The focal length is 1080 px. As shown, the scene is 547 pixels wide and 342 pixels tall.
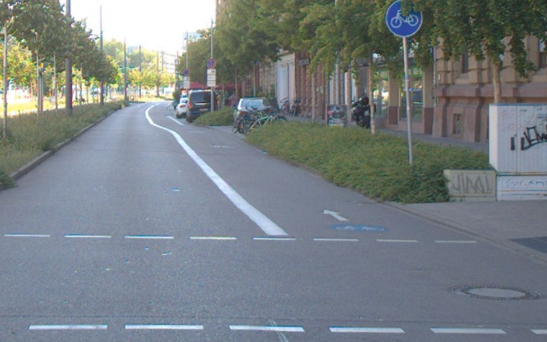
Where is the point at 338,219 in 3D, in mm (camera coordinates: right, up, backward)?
(869, -615, -14723)

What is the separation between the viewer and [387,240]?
1254cm

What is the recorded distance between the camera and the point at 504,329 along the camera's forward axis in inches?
300

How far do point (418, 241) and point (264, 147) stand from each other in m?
21.9

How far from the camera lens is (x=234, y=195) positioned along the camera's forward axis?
18148mm

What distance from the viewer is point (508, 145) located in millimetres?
17536

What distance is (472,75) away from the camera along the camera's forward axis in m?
34.0

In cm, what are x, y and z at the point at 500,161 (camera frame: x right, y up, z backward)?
(357, 17, -1756)

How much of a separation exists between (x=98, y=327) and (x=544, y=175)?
11.8 m

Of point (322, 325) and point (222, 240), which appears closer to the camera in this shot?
point (322, 325)

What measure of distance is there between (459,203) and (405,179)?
1505 mm

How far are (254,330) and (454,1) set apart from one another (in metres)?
11.1

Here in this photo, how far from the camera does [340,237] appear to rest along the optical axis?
12664 millimetres

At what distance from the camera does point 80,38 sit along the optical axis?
5763 cm

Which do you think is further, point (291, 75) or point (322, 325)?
point (291, 75)

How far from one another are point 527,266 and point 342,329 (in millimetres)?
3870

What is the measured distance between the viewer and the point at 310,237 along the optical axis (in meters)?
12.5

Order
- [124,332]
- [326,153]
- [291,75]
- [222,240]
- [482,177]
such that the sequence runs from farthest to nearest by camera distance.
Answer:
[291,75]
[326,153]
[482,177]
[222,240]
[124,332]

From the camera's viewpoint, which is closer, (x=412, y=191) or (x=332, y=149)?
(x=412, y=191)

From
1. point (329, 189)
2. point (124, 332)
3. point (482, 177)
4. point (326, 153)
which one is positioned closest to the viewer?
point (124, 332)

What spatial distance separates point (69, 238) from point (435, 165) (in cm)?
777

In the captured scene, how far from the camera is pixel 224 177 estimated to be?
22.0 metres

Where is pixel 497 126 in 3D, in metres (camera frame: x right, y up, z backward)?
(3.54, 0.69, -17.52)
